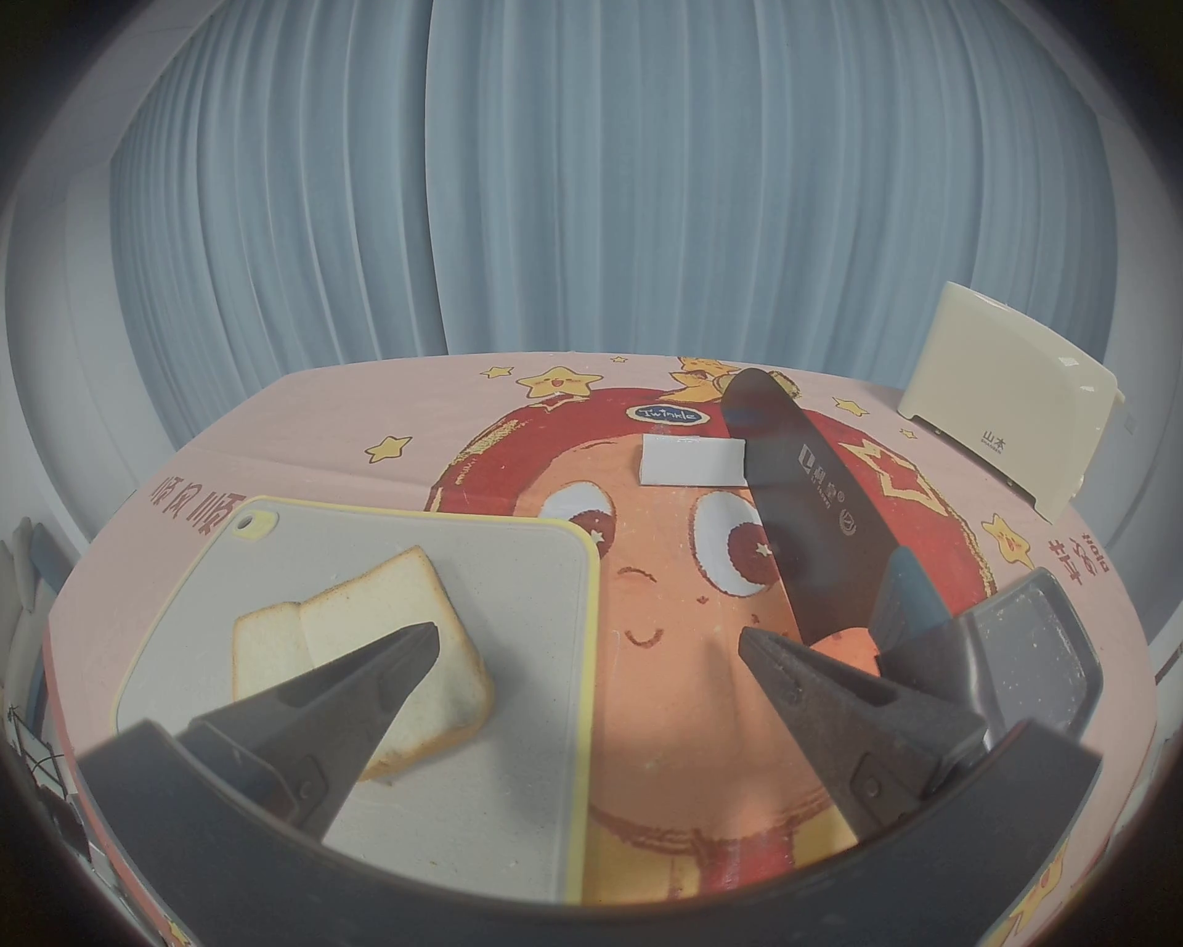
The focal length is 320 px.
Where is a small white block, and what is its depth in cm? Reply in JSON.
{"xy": [671, 462], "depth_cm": 16.8}
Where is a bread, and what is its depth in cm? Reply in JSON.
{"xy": [413, 590], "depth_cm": 11.1}
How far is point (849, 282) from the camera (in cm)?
63.2
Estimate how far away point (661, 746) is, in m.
0.076
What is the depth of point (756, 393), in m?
0.145
